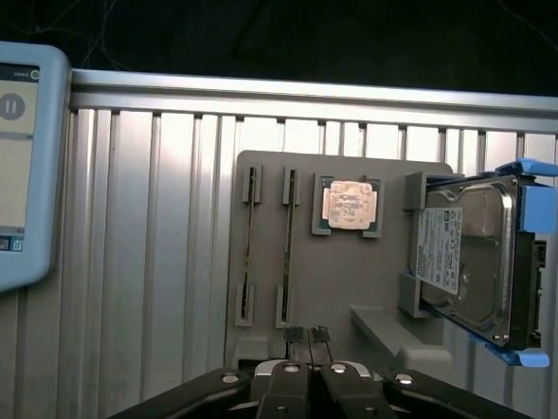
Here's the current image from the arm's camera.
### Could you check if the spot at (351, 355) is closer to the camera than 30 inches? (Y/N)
Y

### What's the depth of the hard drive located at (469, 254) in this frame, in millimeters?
246

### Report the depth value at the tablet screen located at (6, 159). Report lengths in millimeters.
322

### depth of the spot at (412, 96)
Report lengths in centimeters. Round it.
36

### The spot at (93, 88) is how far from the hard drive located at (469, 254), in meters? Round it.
0.36

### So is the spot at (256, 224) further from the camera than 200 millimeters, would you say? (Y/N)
Y

